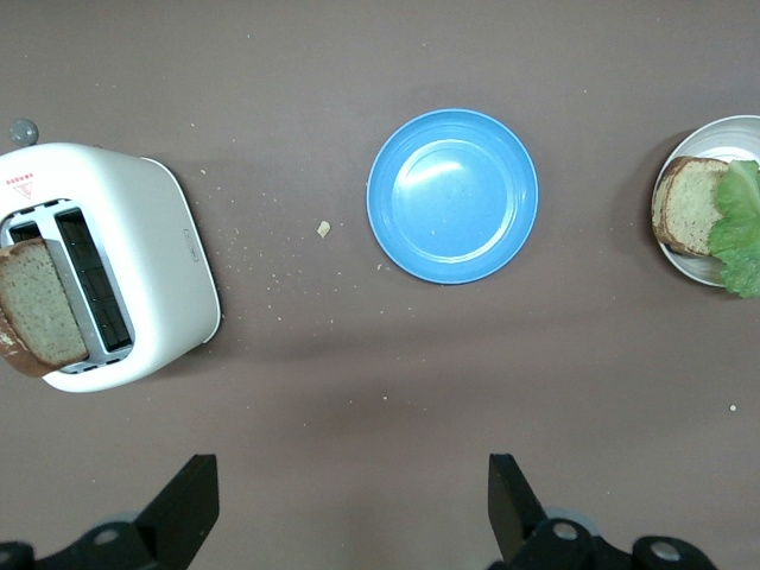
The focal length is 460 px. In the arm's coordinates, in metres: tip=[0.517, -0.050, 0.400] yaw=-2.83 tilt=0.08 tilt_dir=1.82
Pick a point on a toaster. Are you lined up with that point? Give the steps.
Toaster: pixel (109, 213)
Where the gripper would land: (377, 285)
Offset right in the image ~ -0.226 m
Offset up in the image ~ 0.094 m
Image right, in the arm's axes = (cos(yaw), sin(yaw)) = (cos(-2.83), sin(-2.83)) = (-0.952, -0.307)
Image up, in the arm's axes = (-sin(yaw), cos(yaw)) = (0.307, -0.952)
Move = offset right * image right + offset up * image up = -0.226 * (-0.952, -0.307) + 0.094 * (0.307, -0.952) = (0.244, -0.020) m
New position = tip + move = (0.517, -0.050) + (0.244, -0.020) = (0.761, -0.070) m
Distance to move = sqrt(0.244**2 + (-0.020)**2) = 0.245 m
Lined up (within 0.02 m)? 0.245 >= 0.02, so no
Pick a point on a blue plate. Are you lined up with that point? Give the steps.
Blue plate: pixel (453, 187)
Where the gripper would land: (377, 285)
Offset right in the image ~ 0.092 m
Offset up in the image ~ 0.115 m
Image right, in the arm's axes = (cos(yaw), sin(yaw)) = (cos(-2.83), sin(-2.83)) = (-0.952, -0.307)
Image up, in the arm's axes = (-sin(yaw), cos(yaw)) = (0.307, -0.952)
Move = offset right * image right + offset up * image up = 0.092 * (-0.952, -0.307) + 0.115 * (0.307, -0.952) = (-0.052, -0.138) m
New position = tip + move = (0.517, -0.050) + (-0.052, -0.138) = (0.465, -0.188) m
Distance to move = sqrt((-0.052)**2 + (-0.138)**2) = 0.147 m
Lined up (within 0.02 m)? 0.147 >= 0.02, so no
